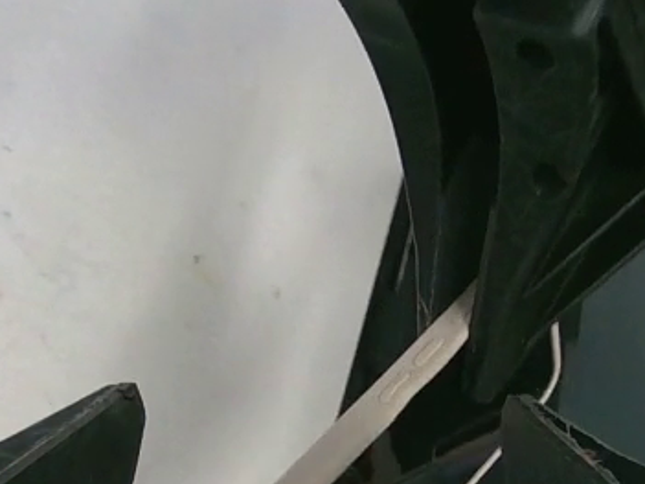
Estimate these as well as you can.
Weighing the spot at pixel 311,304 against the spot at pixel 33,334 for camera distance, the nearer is the spot at pixel 33,334.
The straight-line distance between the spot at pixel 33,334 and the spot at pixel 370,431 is 0.241 meters.
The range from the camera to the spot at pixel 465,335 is 0.196 meters.
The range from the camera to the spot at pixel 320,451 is 0.181 meters.
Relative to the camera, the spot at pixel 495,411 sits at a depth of 0.218 meters.
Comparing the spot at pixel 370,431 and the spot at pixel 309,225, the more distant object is the spot at pixel 309,225.
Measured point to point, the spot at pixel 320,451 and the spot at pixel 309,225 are 0.281 meters apart.
